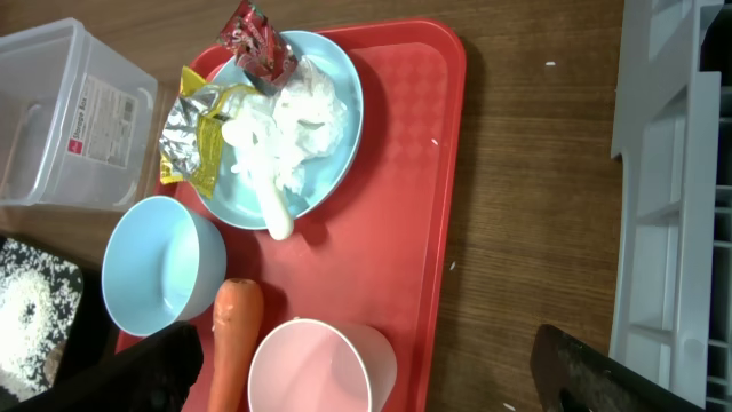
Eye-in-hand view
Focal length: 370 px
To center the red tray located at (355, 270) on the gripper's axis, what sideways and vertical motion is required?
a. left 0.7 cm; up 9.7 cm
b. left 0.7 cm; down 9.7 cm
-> b
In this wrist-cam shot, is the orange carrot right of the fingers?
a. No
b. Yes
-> a
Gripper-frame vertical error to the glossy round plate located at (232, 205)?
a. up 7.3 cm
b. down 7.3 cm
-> b
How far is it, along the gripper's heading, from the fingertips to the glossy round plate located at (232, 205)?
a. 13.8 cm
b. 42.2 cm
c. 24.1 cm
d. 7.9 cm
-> c
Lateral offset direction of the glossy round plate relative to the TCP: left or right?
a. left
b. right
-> a
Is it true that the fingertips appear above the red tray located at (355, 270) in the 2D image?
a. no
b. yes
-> a
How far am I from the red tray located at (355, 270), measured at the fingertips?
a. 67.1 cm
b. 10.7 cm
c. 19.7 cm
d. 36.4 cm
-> c
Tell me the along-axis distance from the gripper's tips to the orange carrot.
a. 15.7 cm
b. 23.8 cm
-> a
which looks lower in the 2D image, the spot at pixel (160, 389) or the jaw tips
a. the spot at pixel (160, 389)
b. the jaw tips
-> a
